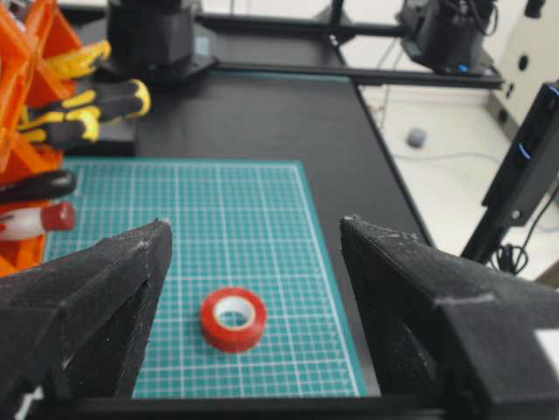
Say how far point 78,328 is from point 507,126. Use centimeters. Roughly is fine. Don't use digits. Answer: two hundred fifty-two centimetres
Tell me how far into the scene point 101,112 sits, measured from the camera. Use centimeters. Roughly is fine. Don't use digits. Answer: forty-four centimetres
Find the depth of point 78,328. Use centimeters. Roughly is fine. Don't use digits. Answer: ten centimetres
If I'm looking through this camera, how far away is point 521,87, in centimeters? Roughly is fine. Don't use digits. Answer: two hundred twenty-six centimetres
What is the depth value of point 333,389, in centimeters? Roughly is fine. Don't use digits. Answer: forty-eight centimetres
When you look at this photo, can you tell me which of the two, point 507,126 or point 287,213, is positioned farther away from the camera that took it? Answer: point 507,126
